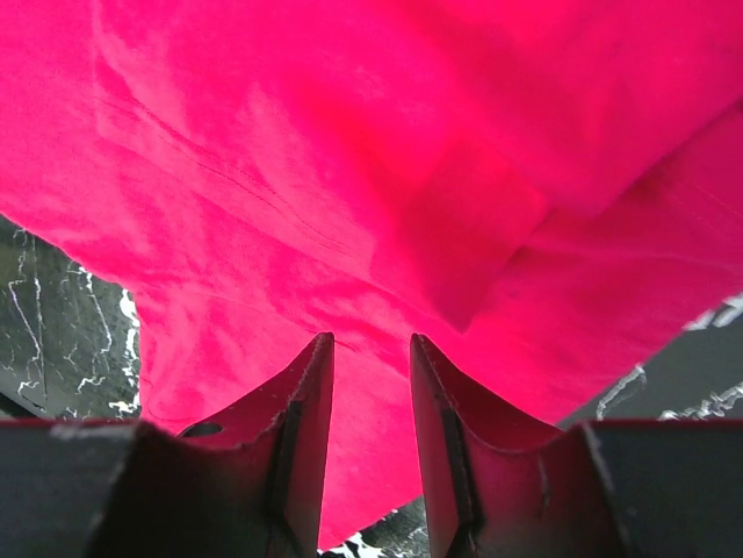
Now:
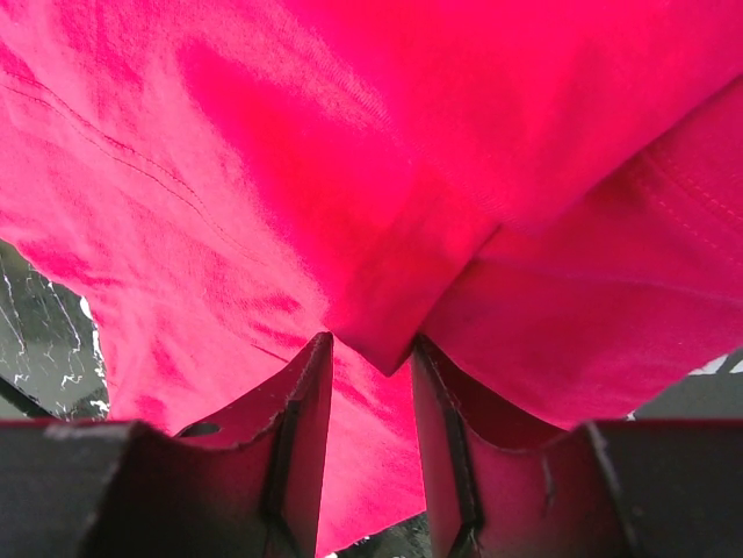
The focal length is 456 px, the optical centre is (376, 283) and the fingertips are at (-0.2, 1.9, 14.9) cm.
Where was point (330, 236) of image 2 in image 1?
[409, 227]
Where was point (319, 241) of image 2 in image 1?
[400, 231]
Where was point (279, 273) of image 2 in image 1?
[356, 261]
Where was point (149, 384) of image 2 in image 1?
[193, 375]
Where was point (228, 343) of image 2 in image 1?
[282, 330]
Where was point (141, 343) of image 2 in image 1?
[189, 336]
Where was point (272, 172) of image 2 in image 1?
[362, 175]
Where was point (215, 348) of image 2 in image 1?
[267, 336]
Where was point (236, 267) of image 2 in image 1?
[303, 259]
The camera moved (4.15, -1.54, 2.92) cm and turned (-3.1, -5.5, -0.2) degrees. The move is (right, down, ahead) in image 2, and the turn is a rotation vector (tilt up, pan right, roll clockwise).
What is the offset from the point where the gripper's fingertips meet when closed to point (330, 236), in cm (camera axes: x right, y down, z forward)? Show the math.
In image 1: (409, 227)
Lens distortion: small
With the camera's turn undone = (409, 227) rotated by (3.1, 5.5, 0.2) degrees = (454, 201)
Parallax in x = 454 − 330 = 124 px
Pixels from centre = 454 − 376 = 78 px
Depth = (focal length × move right − pixels from centre × move ahead) ÷ parallax = (456 × 4.15 − 78 × 2.92) ÷ 124 = (1892.4 − 227.76) ÷ 124 = 1664.64 ÷ 124 = 13.4 cm
Right of the camera = (x − centre x) × depth ÷ focal length = (330 − 376) × 13.4 ÷ 456 = -1.4 cm
Down from the camera = (y − centre y) × depth ÷ focal length = (236 − 283) × 13.4 ÷ 456 = -1.4 cm
Offset = (right, down, depth) − fingertips = (-1.4, -1.4, 13.4) − (-0.2, 1.9, 14.9) = (-1.2, -3.3, -1.5) cm
Between the fingers? no
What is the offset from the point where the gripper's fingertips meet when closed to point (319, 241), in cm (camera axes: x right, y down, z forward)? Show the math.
In image 1: (400, 231)
Lens distortion: small
With the camera's turn undone = (400, 231) rotated by (3.1, 5.5, 0.2) degrees = (445, 205)
Parallax in x = 445 − 319 = 126 px
Pixels from centre = 445 − 376 = 69 px
Depth = (focal length × move right − pixels from centre × move ahead) ÷ parallax = (456 × 4.15 − 69 × 2.92) ÷ 126 = (1892.4 − 201.48) ÷ 126 = 1690.92 ÷ 126 = 13.4 cm
Right of the camera = (x − centre x) × depth ÷ focal length = (319 − 376) × 13.4 ÷ 456 = -1.7 cm
Down from the camera = (y − centre y) × depth ÷ focal length = (241 − 283) × 13.4 ÷ 456 = -1.2 cm
Offset = (right, down, depth) − fingertips = (-1.7, -1.2, 13.4) − (-0.2, 1.9, 14.9) = (-1.5, -3.1, -1.5) cm
Between the fingers? no
